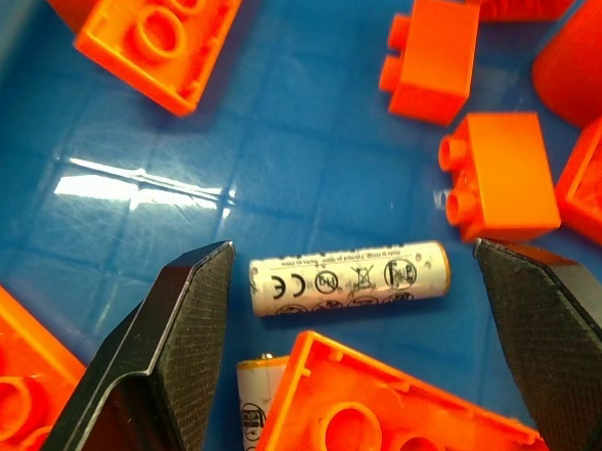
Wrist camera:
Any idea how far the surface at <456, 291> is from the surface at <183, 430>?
about 78 millimetres

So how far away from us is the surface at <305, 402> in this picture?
about 85 millimetres

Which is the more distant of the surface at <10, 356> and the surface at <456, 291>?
the surface at <456, 291>

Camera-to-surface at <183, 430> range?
about 63 millimetres

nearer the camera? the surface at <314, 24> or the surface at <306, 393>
the surface at <306, 393>

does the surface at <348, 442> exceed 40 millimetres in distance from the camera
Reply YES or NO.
YES

